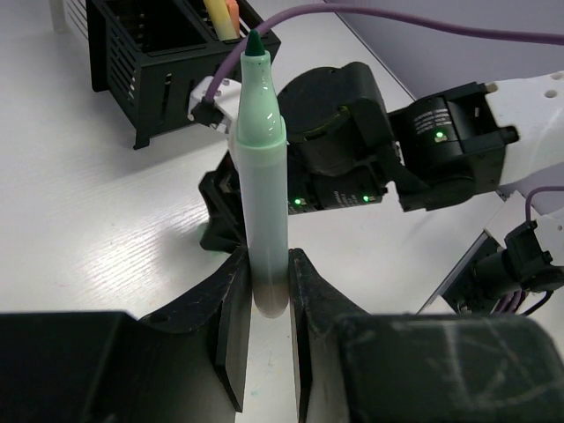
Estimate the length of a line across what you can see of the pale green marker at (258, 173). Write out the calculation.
Physical size ~ 1.3 cm
Opposite edges: (239, 174), (286, 173)
Size in the image = sqrt((286 - 239)**2 + (174 - 173)**2) = 47 px
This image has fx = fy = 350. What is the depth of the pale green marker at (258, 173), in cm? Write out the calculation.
Distance from the camera = focal length * physical size / size in the image = 350 * 1.3 / 47 = 9.7 cm
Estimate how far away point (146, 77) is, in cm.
33.6
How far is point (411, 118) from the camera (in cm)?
26.8
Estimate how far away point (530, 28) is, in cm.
61.4
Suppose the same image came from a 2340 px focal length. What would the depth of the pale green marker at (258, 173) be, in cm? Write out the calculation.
Distance from the camera = focal length * physical size / size in the image = 2340 * 1.3 / 47 = 64.7 cm
